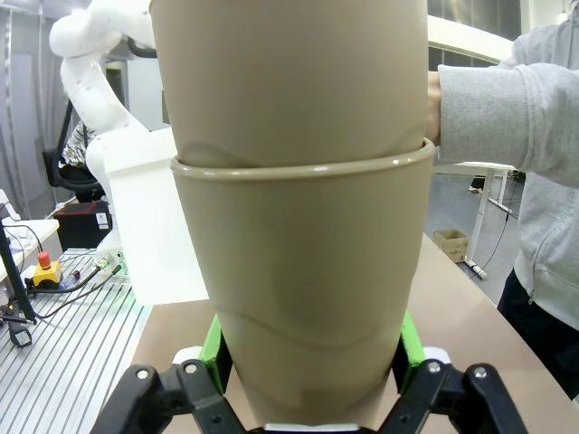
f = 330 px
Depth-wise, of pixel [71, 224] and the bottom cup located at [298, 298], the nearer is the bottom cup located at [298, 298].
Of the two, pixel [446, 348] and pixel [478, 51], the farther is pixel [478, 51].
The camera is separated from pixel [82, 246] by 206.3 cm.
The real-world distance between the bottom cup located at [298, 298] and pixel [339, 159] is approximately 3.4 cm.
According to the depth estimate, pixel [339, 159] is 6.1 cm from the camera.
